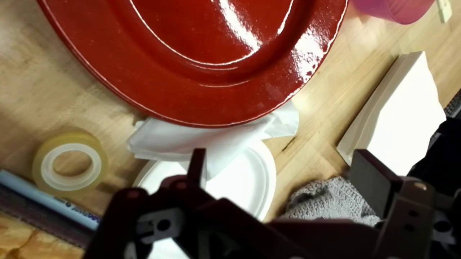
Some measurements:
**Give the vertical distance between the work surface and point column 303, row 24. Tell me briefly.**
It's 0.016 m up.

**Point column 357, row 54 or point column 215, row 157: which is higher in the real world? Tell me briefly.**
It's point column 215, row 157.

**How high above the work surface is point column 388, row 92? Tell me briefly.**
It's 0.031 m up.

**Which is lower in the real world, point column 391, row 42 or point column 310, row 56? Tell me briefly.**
It's point column 391, row 42.

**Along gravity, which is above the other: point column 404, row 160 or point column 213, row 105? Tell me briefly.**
It's point column 404, row 160.

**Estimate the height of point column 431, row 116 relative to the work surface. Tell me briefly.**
Its height is 0.050 m.

